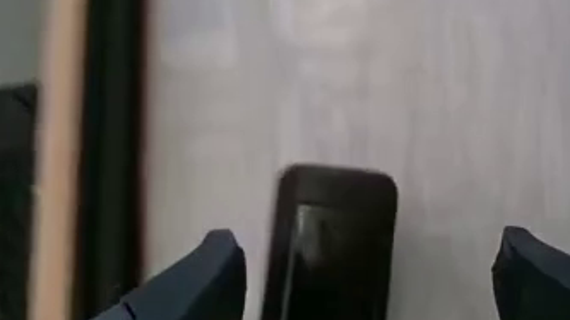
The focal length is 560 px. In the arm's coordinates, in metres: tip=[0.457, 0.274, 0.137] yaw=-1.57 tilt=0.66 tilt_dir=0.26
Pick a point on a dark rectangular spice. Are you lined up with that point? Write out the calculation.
Dark rectangular spice: at (327, 284)
Spot straight below the gripper: (380, 271)
Offset right in the image ≈ -0.013 m
Offset up in the image ≈ -0.003 m
Image right, in the arm's axes = (cos(yaw), sin(yaw)) = (cos(-1.57), sin(-1.57)) = (0.001, -1.000)
Image up, in the arm's axes = (-sin(yaw), cos(yaw)) = (1.000, 0.001)
Move = offset right · image right + offset up · image up = -0.013 · (0.001, -1.000) + (-0.003) · (1.000, 0.001) = (-0.003, 0.013) m
Target = tip + move = (0.457, 0.274) + (-0.003, 0.013) = (0.454, 0.287) m
Distance to move = √((-0.003)² + 0.013²) = 0.013 m
Lined up (within 0.02 m)? 0.013 < 0.02, so yes
